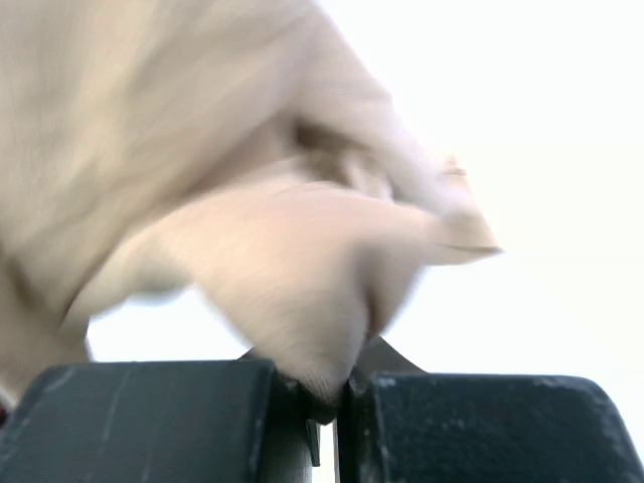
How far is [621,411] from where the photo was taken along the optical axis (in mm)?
310

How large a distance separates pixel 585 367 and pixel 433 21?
0.363 m

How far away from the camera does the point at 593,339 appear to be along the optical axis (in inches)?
12.76

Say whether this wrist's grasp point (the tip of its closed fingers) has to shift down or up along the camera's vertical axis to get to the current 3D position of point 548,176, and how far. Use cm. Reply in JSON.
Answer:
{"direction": "up", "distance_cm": 8.3}

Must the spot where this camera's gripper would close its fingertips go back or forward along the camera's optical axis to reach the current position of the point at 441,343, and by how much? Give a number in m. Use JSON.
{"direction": "forward", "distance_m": 0.193}

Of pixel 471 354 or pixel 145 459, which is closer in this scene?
pixel 145 459

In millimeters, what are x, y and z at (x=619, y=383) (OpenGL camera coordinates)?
(233, -109, -314)

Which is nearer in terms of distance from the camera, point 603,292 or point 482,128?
point 603,292

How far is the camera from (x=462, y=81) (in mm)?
392

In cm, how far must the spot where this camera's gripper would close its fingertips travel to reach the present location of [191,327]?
27.1

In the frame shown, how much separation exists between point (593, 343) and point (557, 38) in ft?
0.960

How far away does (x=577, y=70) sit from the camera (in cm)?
37.6

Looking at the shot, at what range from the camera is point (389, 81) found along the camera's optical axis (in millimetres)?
405

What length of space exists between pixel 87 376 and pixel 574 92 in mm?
451

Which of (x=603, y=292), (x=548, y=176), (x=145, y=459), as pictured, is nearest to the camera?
(x=145, y=459)

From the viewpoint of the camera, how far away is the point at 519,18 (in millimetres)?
397

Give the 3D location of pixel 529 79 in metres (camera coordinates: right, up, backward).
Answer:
(0.194, 0.163, -0.382)

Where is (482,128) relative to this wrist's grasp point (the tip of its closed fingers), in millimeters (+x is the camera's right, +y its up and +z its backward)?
(148, 133, -229)

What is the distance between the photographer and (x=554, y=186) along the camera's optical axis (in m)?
0.356

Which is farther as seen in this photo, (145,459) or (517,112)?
(517,112)

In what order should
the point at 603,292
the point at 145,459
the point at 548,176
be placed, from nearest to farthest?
the point at 145,459, the point at 603,292, the point at 548,176

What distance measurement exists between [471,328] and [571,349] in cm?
8.1

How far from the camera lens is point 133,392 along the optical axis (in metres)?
0.033

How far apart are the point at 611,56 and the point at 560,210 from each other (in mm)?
164

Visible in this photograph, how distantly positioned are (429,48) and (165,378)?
44.6 centimetres

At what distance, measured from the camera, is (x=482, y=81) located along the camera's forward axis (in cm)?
38.9

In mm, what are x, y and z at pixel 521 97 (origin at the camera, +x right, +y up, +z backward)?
(185, 146, -379)
